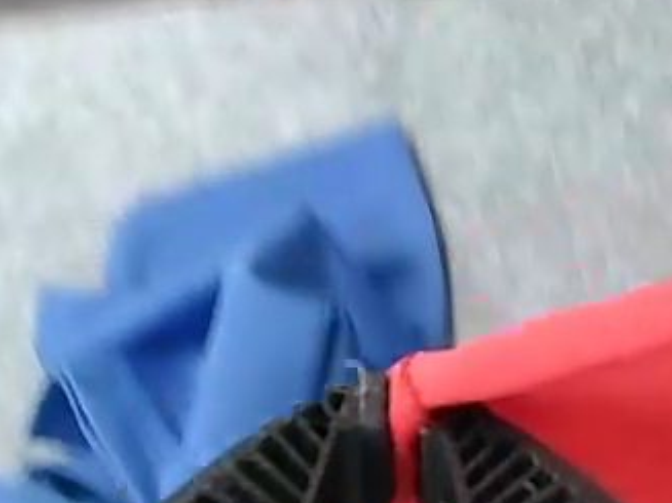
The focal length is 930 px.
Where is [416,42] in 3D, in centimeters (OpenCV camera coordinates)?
(2.9, -7.5, 33.2)

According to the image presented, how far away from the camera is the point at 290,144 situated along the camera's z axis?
32.8 centimetres

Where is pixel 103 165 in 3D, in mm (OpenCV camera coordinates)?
(-82, -31, 345)

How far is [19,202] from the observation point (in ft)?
1.142

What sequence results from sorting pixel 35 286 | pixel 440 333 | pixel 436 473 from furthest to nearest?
pixel 35 286 → pixel 440 333 → pixel 436 473

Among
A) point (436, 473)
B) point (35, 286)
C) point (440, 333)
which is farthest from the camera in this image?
point (35, 286)

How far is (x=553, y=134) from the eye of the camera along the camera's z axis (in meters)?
0.301

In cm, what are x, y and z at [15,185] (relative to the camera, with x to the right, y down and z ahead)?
(-11.5, -2.4, 35.2)

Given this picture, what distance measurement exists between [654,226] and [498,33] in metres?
0.093

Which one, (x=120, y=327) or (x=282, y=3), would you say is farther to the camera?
(x=282, y=3)

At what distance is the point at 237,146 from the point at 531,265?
0.115 m

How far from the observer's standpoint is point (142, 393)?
0.946 ft

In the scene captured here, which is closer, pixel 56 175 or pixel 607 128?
pixel 607 128

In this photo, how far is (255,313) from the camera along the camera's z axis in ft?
0.851

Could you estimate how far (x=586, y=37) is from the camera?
0.314 m

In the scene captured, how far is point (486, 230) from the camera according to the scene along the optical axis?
0.960 feet

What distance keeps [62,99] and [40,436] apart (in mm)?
130

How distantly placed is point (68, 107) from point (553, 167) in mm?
183

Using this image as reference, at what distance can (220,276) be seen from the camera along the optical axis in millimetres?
280

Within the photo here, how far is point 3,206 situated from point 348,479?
0.265 metres

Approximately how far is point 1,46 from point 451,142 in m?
0.190

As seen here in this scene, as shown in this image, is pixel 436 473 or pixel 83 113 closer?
pixel 436 473

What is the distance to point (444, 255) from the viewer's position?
0.962 feet
